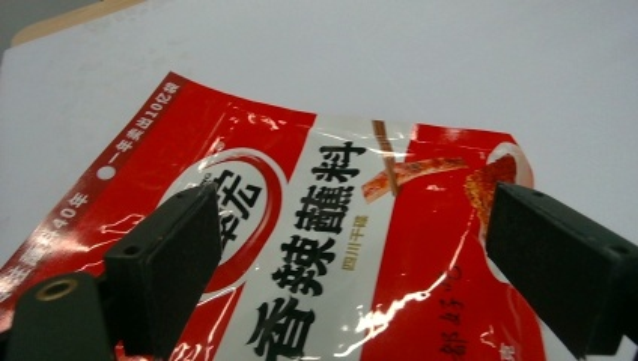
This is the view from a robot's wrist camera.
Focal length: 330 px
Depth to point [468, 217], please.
About 13.8 centimetres.
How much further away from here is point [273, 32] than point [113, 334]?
About 20.2 centimetres.
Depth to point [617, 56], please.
About 21.1 centimetres.
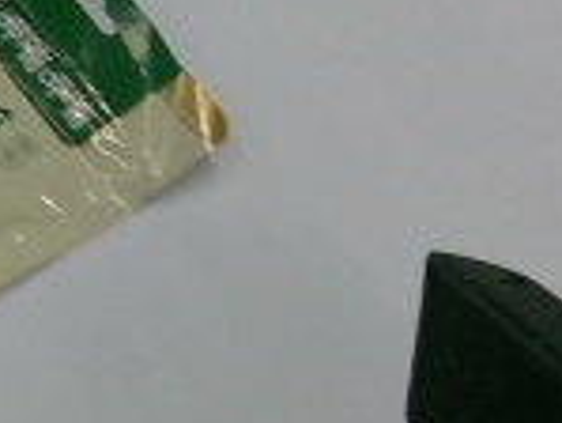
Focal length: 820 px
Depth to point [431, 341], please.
About 10.1 centimetres.
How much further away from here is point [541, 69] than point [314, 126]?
About 8.0 centimetres.
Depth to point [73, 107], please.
About 26.1 centimetres.
